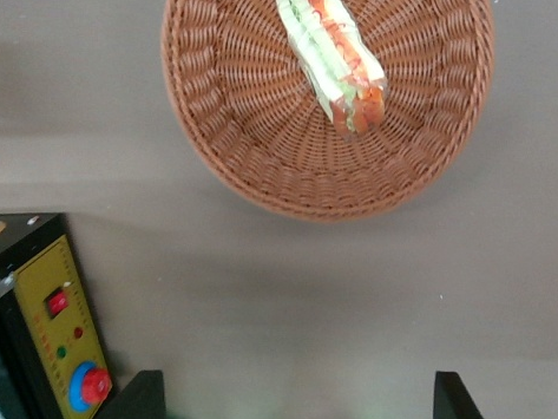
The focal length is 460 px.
**Tell me the horizontal and vertical moves to align the end effector with the sandwich.
A: 1 centimeter right, 16 centimeters down
B: 1 centimeter right, 16 centimeters up**
B: 1 centimeter right, 16 centimeters up

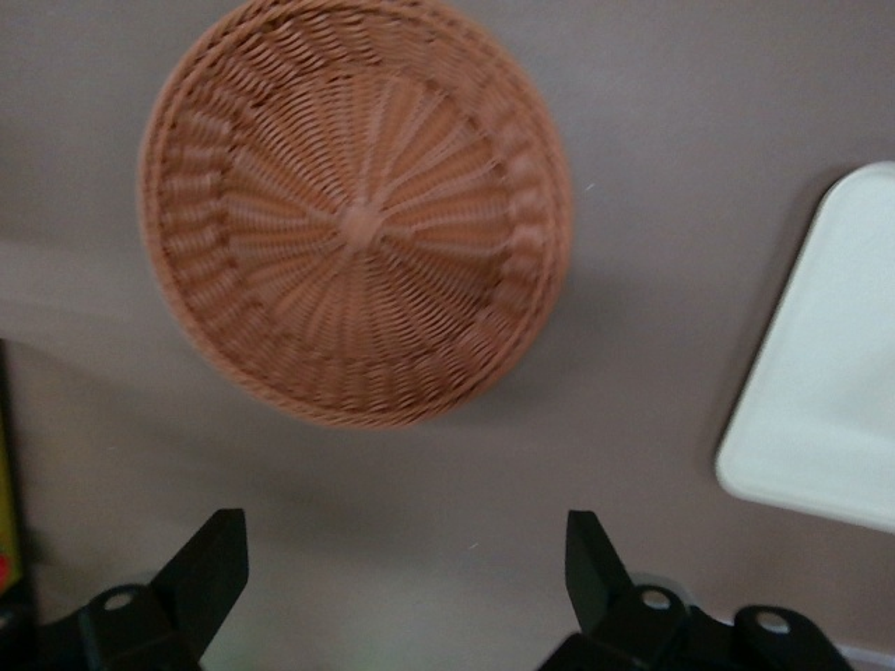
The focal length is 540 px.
**Tell me the horizontal and vertical moves to align the end effector with the basket located at 357,211.
A: 6 centimeters left, 11 centimeters up
B: 6 centimeters right, 11 centimeters up
C: 6 centimeters left, 11 centimeters down
D: 6 centimeters right, 11 centimeters down**
A: 6 centimeters left, 11 centimeters up

